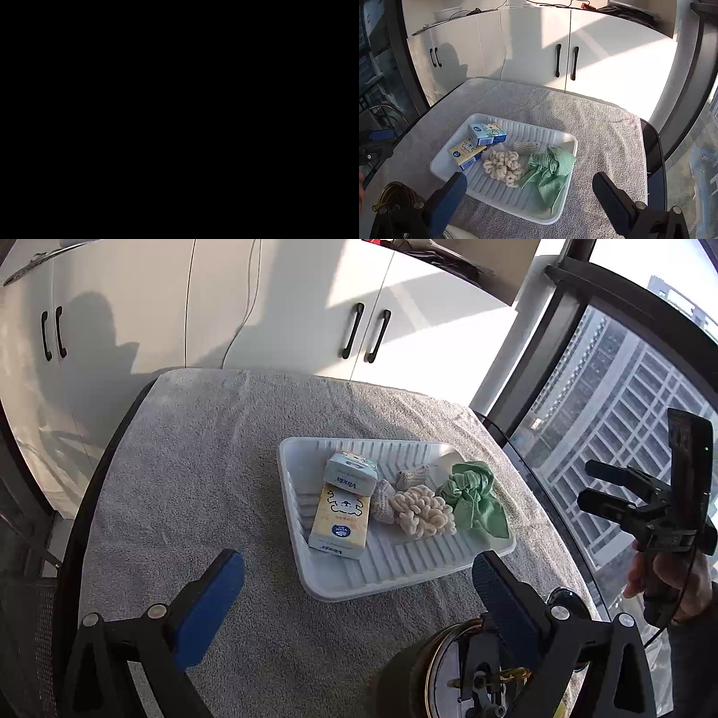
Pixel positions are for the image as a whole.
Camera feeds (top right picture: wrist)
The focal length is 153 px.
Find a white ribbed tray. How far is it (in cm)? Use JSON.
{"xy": [484, 188], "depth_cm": 26.8}
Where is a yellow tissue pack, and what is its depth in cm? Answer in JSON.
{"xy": [465, 153], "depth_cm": 29.7}
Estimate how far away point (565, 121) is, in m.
0.399
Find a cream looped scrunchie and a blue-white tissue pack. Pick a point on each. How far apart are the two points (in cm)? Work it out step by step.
Cream looped scrunchie: pixel (502, 166), depth ≈ 26.6 cm
Blue-white tissue pack: pixel (488, 134), depth ≈ 30.9 cm
Offset in the image plane ≈ 6.8 cm
Depth offset = 30.9 − 26.6 = 4.3 cm
Total distance = √(offset in the image plane² + depth offset²) = √(6.8² + 4.3²) = 8.0 cm
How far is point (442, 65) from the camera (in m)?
0.753
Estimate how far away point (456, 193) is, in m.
0.085
